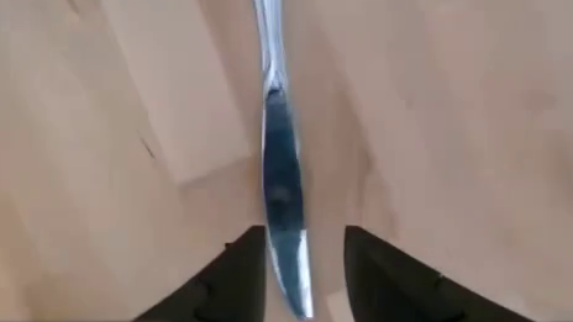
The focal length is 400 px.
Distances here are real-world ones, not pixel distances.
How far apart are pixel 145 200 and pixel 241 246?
0.094 metres

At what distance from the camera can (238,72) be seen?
16.5 cm

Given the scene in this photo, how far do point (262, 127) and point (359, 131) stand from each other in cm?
4.1

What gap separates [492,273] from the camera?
18.3 centimetres

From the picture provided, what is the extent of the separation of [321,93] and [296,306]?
0.306 ft

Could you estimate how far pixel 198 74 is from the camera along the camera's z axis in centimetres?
16.4

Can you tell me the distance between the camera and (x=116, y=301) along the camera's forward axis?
0.172 m

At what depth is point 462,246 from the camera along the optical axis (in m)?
0.181

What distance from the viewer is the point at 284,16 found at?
164mm

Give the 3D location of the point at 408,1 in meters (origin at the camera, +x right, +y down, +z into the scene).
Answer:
(0.049, -0.065, 0.167)

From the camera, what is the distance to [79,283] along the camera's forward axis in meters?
0.170

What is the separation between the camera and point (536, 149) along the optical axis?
0.179m

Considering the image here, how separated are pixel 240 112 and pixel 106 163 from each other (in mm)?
60

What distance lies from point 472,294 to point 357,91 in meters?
0.113

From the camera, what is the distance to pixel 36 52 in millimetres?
158

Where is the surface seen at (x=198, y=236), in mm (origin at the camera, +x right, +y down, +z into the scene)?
(-38, 33, 171)

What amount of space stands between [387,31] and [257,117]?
0.210ft

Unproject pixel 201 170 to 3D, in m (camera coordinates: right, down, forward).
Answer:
(-0.036, 0.004, 0.168)
